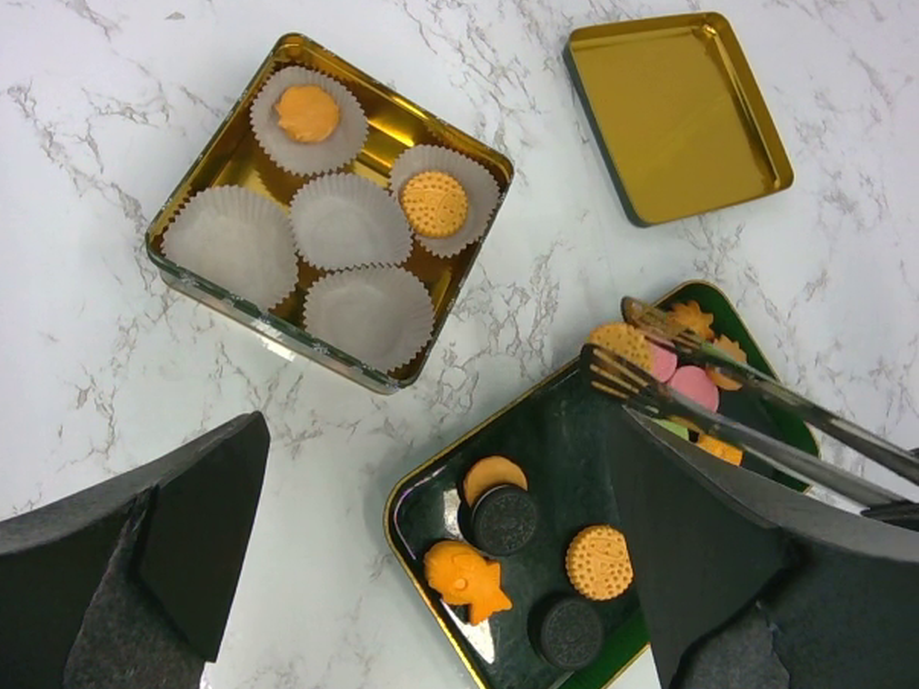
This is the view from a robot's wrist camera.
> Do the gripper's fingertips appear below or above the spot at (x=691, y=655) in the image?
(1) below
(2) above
2
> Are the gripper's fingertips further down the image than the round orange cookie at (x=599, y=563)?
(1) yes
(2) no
2
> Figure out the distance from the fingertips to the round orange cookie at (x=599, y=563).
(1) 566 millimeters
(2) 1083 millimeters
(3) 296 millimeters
3
